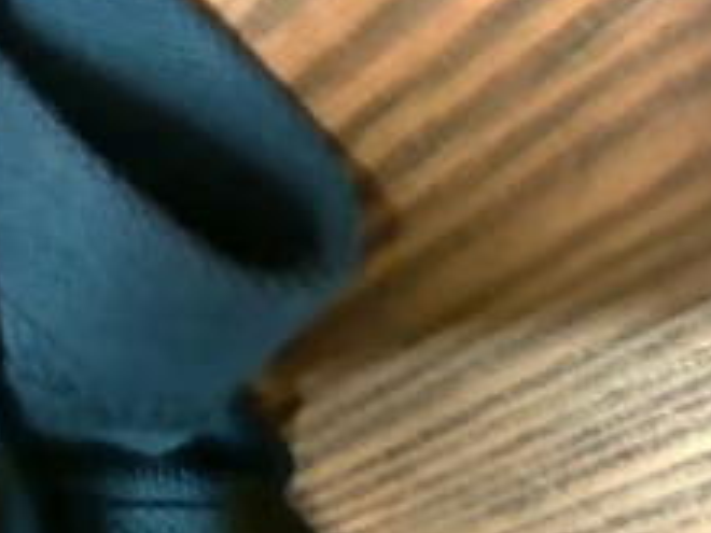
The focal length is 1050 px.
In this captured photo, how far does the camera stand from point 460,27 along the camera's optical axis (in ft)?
0.274

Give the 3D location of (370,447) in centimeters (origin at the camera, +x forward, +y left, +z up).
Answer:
(11.0, -0.1, -1.8)

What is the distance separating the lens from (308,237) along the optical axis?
0.088 meters

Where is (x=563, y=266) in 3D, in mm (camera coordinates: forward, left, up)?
(93, -16, 0)

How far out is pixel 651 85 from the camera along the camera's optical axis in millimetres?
83

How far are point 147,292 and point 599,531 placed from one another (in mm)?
50

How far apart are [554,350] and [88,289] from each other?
0.133 feet

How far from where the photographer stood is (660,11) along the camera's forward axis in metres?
0.080

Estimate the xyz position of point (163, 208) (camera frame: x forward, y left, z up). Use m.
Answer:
(0.087, 0.016, 0.005)

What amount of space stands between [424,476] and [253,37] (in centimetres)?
4.8

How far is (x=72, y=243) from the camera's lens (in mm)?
84

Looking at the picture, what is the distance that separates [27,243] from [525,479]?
0.052 meters

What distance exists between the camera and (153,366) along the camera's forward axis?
8.9cm

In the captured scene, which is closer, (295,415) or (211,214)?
(211,214)

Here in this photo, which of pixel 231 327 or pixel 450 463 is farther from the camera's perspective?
pixel 450 463

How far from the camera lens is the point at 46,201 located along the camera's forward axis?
83mm

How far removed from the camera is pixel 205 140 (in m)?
0.086

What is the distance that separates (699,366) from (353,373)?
1.15 inches

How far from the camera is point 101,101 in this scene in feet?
0.276

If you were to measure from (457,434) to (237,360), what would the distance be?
2.6 cm
